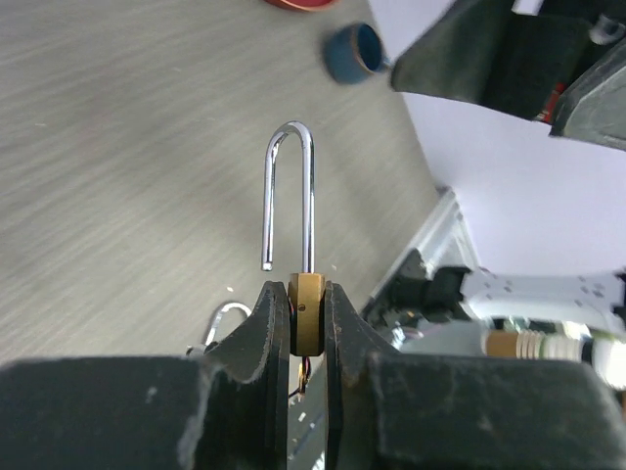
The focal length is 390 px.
How wide is the cup at <355, 56> where the fingers would close on it?
a: 4.5 cm
b: 9.5 cm
b
